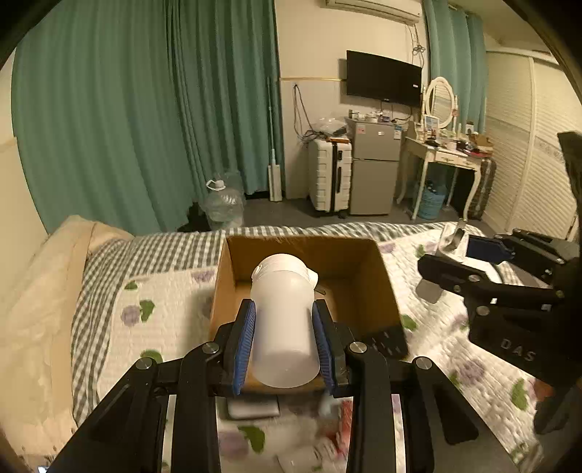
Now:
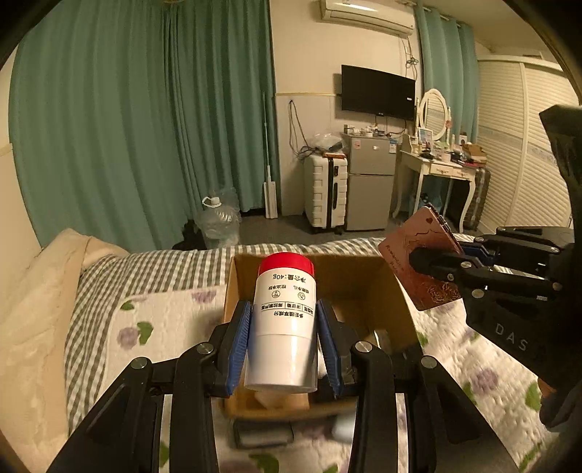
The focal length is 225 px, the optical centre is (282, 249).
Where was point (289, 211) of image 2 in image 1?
[293, 194]
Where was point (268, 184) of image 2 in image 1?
[273, 167]
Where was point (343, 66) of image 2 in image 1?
[348, 52]
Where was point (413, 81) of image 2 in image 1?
[419, 68]
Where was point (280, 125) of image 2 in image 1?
[285, 109]
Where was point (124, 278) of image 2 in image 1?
[129, 260]
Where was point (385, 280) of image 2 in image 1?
[374, 263]
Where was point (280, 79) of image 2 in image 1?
[284, 63]
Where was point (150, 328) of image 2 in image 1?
[151, 306]
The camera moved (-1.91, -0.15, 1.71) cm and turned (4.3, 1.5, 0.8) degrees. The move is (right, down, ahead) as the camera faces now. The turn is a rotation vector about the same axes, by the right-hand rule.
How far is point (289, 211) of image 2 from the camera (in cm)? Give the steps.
Match in image 1: (293, 194)
Lens distortion: small
With the camera's turn undone = (293, 194) rotated by (-4.3, -1.5, -0.8) degrees = (286, 212)
Parallax in x = 286 - 289 = -3 px, too small to triangulate
Estimated depth: about 220.0 cm
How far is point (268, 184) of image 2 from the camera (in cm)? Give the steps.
Match in image 1: (273, 167)
Lens distortion: small
With the camera's turn undone = (273, 167) rotated by (-4.3, -1.5, -0.8) degrees = (266, 186)
Parallax in x = 266 - 268 = -2 px, too small to triangulate
Estimated depth: about 204.6 cm
